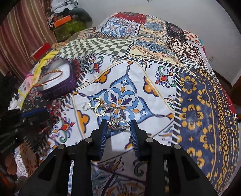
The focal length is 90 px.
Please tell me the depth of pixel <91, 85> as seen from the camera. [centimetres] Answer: 18.0 cm
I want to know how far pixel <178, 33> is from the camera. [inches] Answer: 15.3 in
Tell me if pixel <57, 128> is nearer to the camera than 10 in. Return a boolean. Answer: true
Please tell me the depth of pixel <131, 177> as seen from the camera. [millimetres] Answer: 86 mm
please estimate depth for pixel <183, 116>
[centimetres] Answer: 11.4 cm
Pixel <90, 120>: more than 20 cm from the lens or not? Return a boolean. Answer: false
